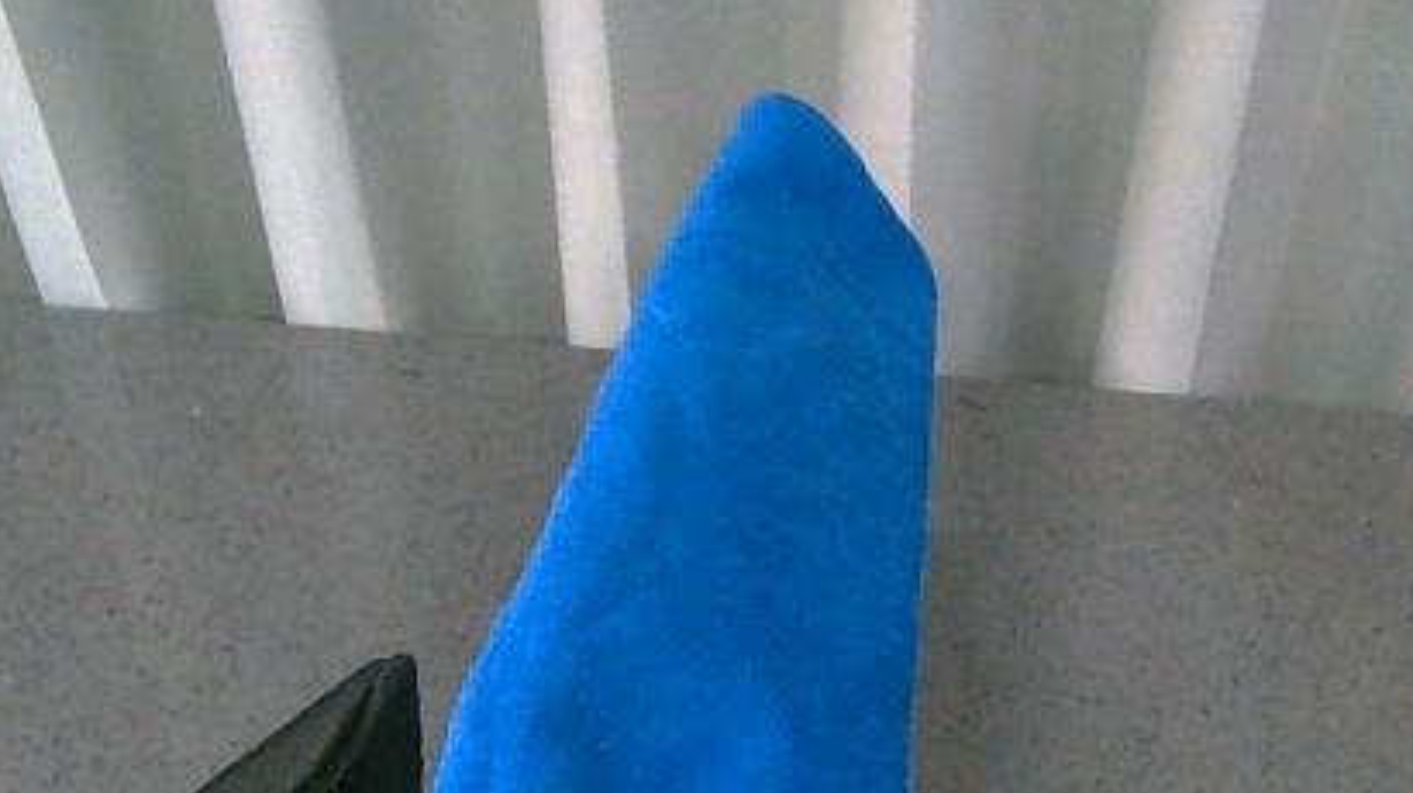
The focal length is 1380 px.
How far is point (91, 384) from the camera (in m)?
0.676
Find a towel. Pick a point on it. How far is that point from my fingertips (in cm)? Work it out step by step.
Where the fingertips would meet: at (967, 717), depth ≈ 10.2 cm
Towel: at (708, 618), depth ≈ 31.2 cm
Forward = object depth - fingertip depth = 31.2 - 10.2 = 21.0 cm
Right of the fingertips ≈ -4.0 cm
Down from the fingertips ≈ 2.2 cm
Distance = sqrt(forward^2 + right^2 + down^2) = sqrt(21.0^2 + (-4.0)^2 + 2.2^2) = 21.5 cm
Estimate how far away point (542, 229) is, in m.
0.715
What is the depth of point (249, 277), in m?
0.753
